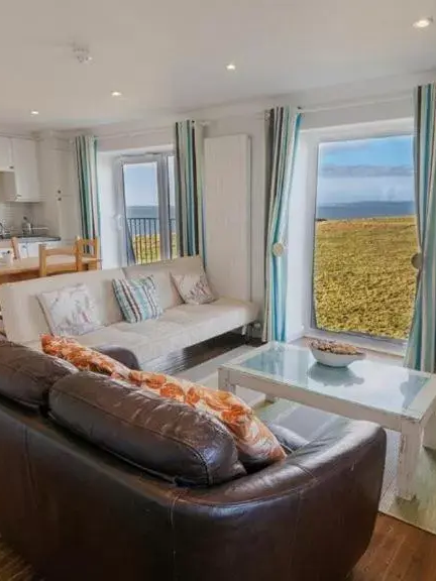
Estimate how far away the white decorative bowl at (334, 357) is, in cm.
254.1
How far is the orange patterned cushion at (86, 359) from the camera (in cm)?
167.1
